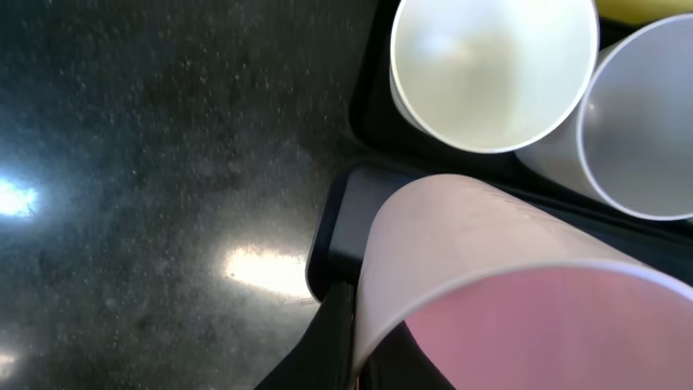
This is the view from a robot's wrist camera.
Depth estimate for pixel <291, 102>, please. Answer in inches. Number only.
8.3
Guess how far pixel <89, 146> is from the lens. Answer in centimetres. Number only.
21.7
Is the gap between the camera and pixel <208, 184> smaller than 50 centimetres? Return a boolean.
true
